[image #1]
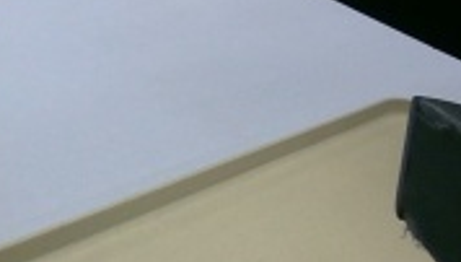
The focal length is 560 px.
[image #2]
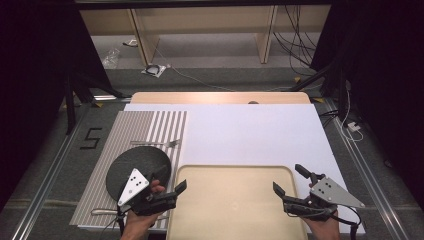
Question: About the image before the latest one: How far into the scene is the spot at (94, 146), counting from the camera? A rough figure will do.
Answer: I'd estimate 33 centimetres.

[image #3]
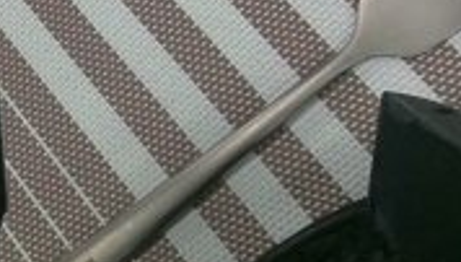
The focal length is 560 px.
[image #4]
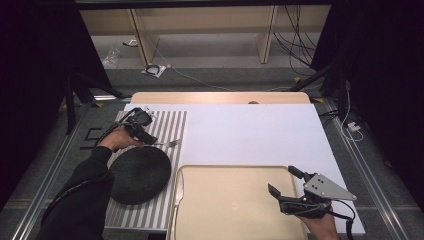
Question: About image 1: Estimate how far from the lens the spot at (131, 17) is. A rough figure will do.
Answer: It's roughly 50 centimetres from the lens.

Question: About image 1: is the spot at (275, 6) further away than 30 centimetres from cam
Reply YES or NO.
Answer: YES.

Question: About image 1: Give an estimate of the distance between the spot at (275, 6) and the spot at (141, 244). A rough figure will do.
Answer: About 40 centimetres, straight-line.

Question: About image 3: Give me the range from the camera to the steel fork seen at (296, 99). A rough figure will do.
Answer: It's roughly 15 centimetres from the lens.

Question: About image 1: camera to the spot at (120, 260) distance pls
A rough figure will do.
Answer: Roughly 26 centimetres.

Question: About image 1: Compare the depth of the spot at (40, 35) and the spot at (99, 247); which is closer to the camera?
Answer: The spot at (99, 247) is nearer the lens.

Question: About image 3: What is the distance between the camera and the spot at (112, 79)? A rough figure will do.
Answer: 16 centimetres.

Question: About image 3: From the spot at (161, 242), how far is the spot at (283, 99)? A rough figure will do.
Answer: About 5 centimetres apart.

